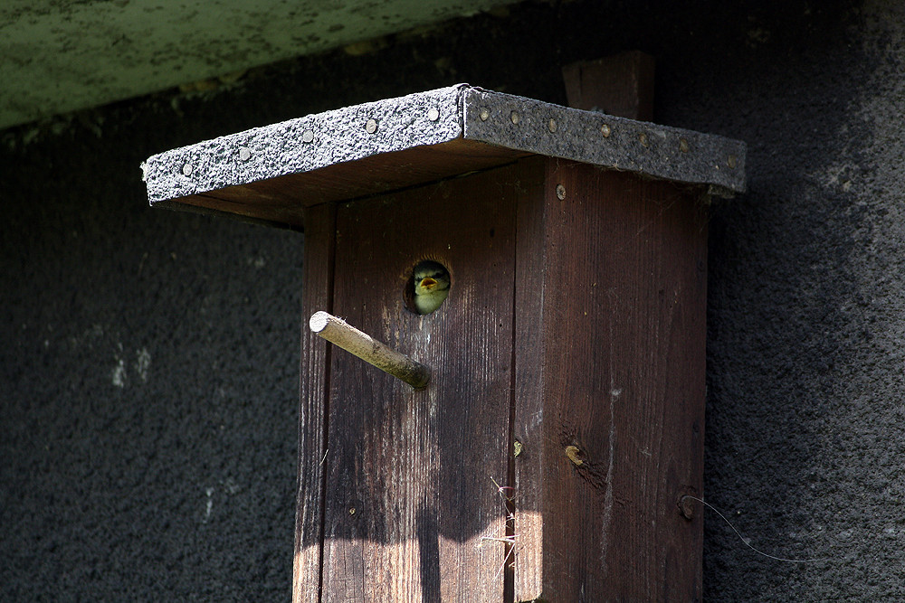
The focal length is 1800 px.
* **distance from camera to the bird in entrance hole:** 40.0 in
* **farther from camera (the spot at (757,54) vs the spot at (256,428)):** the spot at (256,428)
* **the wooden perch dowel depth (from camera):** 37.6 in
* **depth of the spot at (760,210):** 42.2 in
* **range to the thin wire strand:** 41.1 in
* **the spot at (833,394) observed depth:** 40.4 in
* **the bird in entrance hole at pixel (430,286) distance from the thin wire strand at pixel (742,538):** 9.2 in
